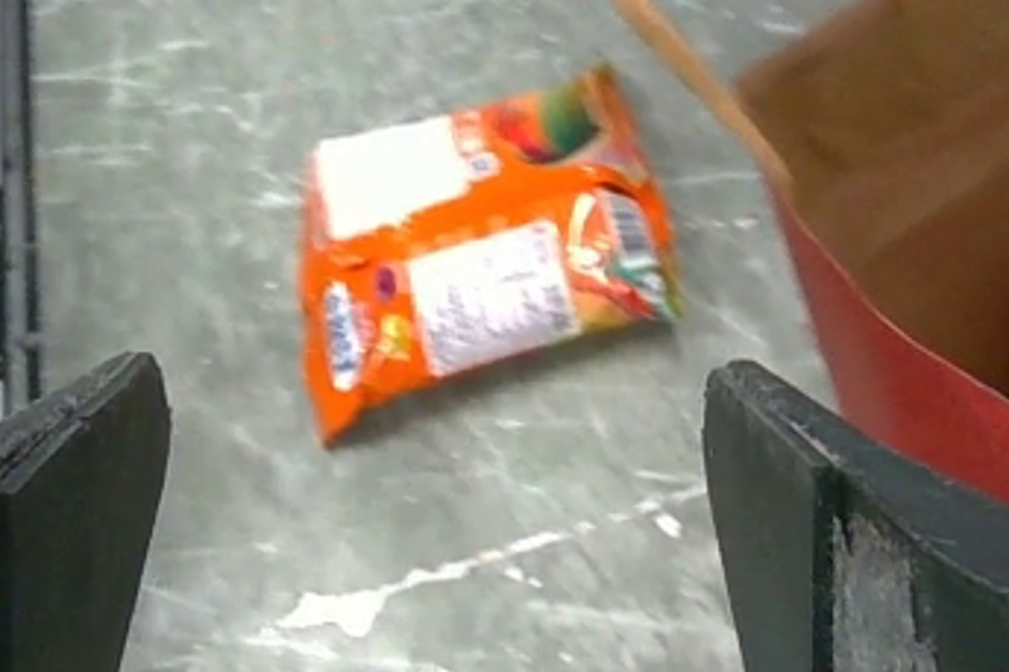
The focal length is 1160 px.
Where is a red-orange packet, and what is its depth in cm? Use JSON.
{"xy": [488, 233], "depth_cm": 46.5}
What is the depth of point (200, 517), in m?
0.478
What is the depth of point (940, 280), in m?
0.313
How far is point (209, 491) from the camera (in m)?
0.482
